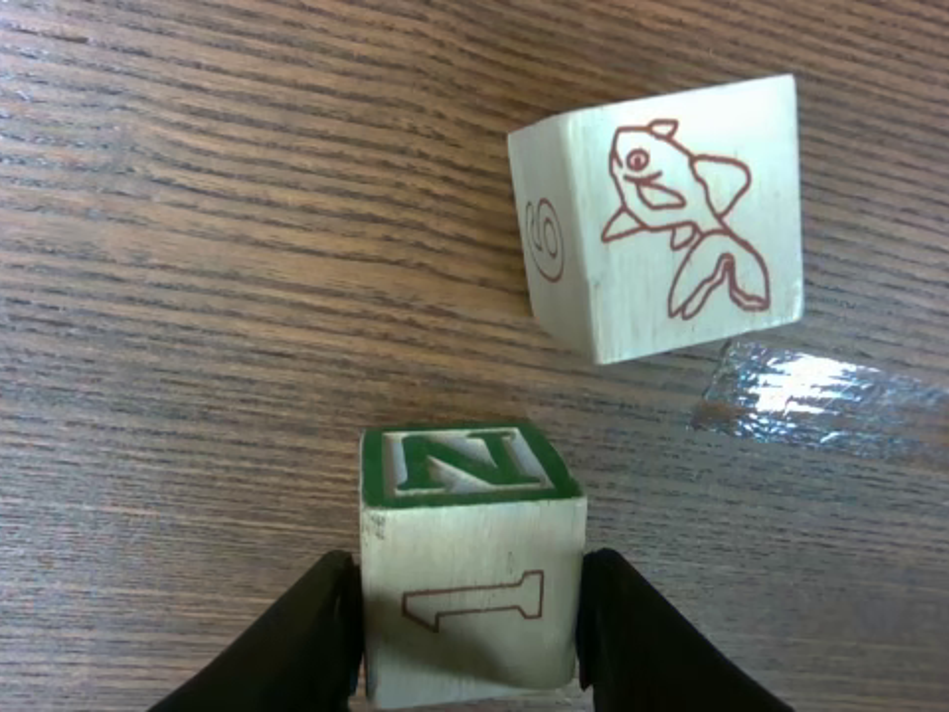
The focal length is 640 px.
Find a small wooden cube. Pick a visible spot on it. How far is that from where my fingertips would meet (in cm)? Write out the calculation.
Where the fingertips would meet: pixel (471, 585), depth ≈ 9.5 cm
Small wooden cube: pixel (655, 178), depth ≈ 7.5 cm
Forward = object depth - fingertip depth = 7.5 - 9.5 = -2.0 cm
Right of the fingertips ≈ 2.2 cm
Down from the fingertips ≈ -5.5 cm
Total distance = √(forward² + right² + down²) = √((-2.0)² + 2.2² + (-5.5)²) = 6.3 cm
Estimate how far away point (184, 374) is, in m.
0.10
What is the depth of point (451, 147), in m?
0.10
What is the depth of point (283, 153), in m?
0.10
